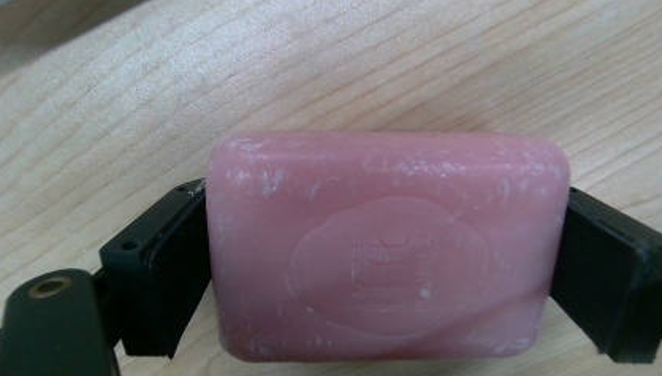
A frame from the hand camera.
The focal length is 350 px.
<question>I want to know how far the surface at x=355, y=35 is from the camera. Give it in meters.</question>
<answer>Roughly 0.088 m from the viewpoint.</answer>
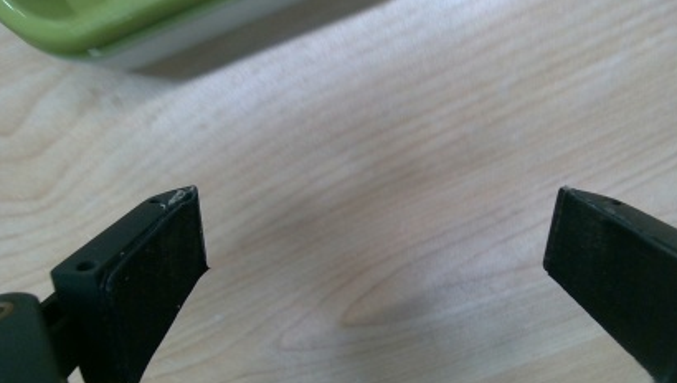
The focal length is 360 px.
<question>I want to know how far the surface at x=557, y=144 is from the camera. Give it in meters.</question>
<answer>Roughly 0.127 m from the viewpoint.</answer>
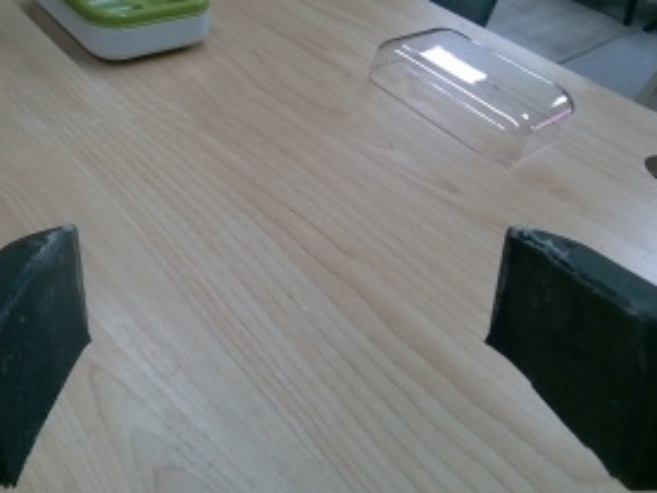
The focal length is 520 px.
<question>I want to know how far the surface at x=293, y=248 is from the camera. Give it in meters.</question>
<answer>Roughly 0.254 m from the viewpoint.</answer>
